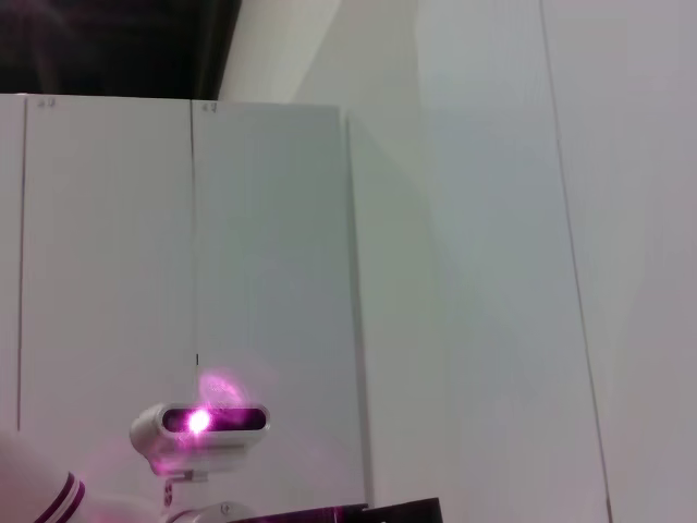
lens-to-pixel (224, 323) distance: 1.2 m
closer: pixel (7, 44) or pixel (474, 349): pixel (474, 349)
depth at pixel (10, 333): 1.2 m
pixel (345, 84) distance from viewpoint: 1.3 m
pixel (437, 290) z distance from camera: 1.0 m
